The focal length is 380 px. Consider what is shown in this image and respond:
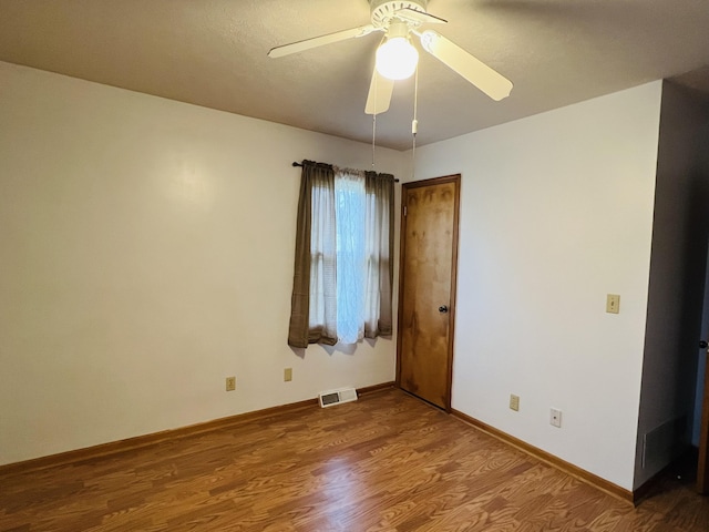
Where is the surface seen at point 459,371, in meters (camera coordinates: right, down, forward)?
(0.90, 0.91, 3.26)

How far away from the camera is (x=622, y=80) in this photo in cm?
209

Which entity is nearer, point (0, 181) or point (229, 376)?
point (0, 181)

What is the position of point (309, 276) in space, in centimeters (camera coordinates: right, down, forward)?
(-38, 9, 323)

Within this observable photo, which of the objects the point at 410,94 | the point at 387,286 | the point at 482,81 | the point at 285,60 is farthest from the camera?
the point at 387,286

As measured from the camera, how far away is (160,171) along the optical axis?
2.64m

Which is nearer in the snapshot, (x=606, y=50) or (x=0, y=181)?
(x=606, y=50)

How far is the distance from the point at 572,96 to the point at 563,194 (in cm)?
60

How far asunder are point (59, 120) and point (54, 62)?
0.33 meters

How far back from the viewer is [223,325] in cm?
294

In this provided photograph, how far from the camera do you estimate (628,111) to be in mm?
2205

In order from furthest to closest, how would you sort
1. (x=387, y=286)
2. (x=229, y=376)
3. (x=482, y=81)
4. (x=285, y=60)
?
(x=387, y=286)
(x=229, y=376)
(x=285, y=60)
(x=482, y=81)

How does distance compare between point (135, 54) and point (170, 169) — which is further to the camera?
point (170, 169)

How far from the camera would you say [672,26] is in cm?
157

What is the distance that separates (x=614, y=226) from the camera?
7.44 feet

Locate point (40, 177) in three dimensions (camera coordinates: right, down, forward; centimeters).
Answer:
(-189, -53, 229)

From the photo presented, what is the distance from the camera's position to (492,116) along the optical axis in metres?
2.74

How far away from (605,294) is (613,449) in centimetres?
93

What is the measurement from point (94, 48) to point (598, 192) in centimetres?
294

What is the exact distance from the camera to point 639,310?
2.17 metres

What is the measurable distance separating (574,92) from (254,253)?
8.01 feet

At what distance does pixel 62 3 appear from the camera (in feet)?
5.21

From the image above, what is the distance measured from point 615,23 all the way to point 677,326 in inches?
74.6
